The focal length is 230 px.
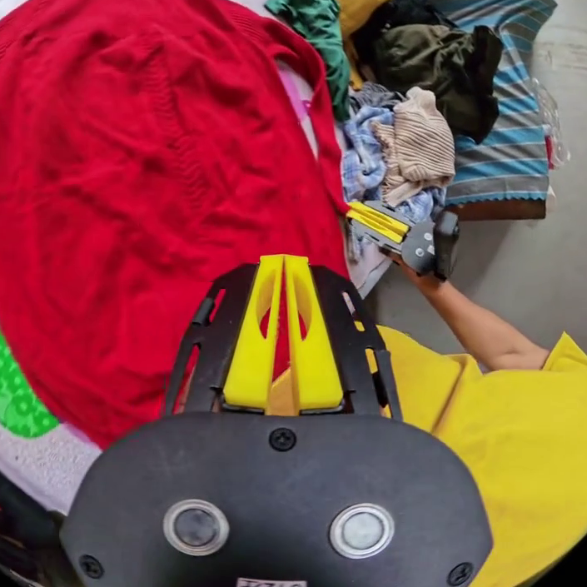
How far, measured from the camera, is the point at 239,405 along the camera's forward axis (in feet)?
0.215

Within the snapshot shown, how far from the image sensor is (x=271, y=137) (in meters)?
0.347

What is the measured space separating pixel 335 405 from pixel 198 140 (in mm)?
335

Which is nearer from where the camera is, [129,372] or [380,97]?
[129,372]

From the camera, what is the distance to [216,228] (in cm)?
30.6

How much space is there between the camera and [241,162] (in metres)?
0.316

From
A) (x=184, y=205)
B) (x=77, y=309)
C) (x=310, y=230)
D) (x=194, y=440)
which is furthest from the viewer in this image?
(x=310, y=230)

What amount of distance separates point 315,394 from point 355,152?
2.013 ft

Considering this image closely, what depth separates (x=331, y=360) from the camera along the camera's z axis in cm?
7.8

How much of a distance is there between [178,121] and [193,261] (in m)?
0.191

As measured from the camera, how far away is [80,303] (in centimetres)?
19.0

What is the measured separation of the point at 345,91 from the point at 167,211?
1.691ft

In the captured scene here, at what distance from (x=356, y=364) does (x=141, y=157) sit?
30.2cm

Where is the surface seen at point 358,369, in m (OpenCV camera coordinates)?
(0.022, 0.025, 0.075)

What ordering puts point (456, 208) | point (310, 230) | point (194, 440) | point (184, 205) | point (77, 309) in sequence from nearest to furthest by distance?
point (194, 440) → point (77, 309) → point (184, 205) → point (310, 230) → point (456, 208)

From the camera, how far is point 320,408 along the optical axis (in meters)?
0.067

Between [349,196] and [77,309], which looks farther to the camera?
[349,196]

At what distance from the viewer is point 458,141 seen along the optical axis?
0.865 meters

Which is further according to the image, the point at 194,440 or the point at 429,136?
the point at 429,136

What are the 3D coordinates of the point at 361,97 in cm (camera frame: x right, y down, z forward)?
(22.7, -59.1, 54.2)

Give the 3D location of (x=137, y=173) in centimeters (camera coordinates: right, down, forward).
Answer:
(-18.2, -13.7, 21.2)

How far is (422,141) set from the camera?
55.9 cm
